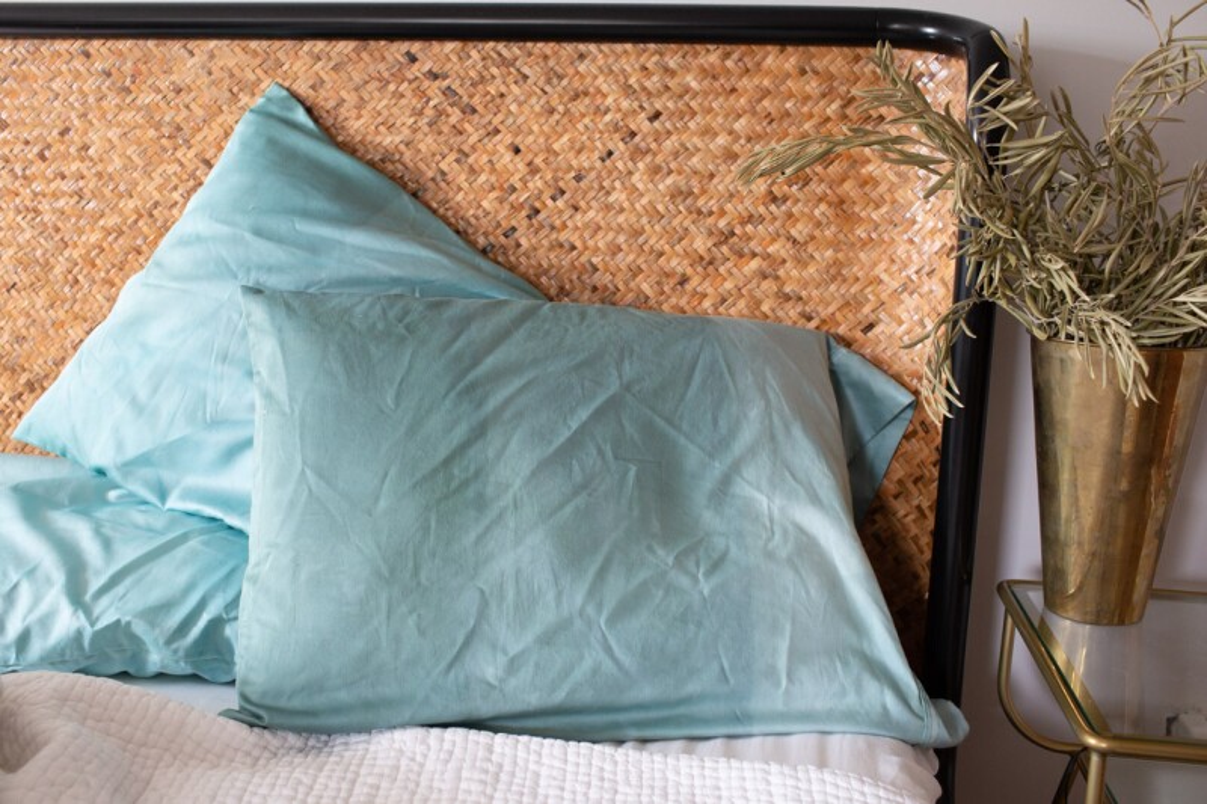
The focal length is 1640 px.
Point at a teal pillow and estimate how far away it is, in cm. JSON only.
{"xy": [557, 525], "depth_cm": 163.8}
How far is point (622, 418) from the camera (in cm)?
170.6
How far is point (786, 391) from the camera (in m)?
1.767
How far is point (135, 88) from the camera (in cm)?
203.9
